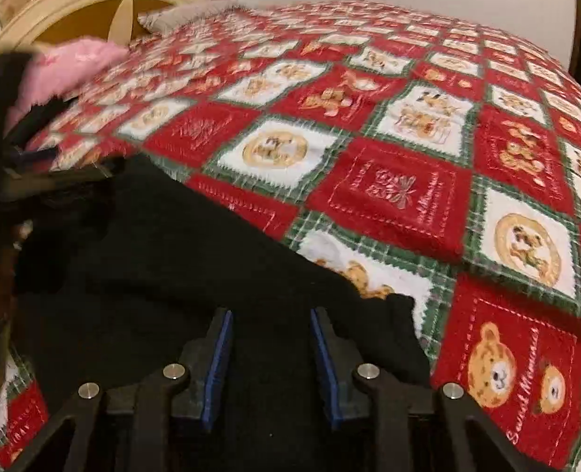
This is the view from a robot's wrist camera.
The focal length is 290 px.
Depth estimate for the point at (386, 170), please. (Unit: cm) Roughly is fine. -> 20 cm.
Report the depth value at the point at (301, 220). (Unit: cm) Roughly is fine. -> 18 cm.
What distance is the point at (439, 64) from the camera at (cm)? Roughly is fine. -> 35 cm.
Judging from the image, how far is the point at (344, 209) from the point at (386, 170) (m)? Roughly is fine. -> 0.05 m.
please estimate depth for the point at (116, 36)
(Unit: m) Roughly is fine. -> 1.07 m.
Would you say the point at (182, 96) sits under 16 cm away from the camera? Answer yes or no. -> No.
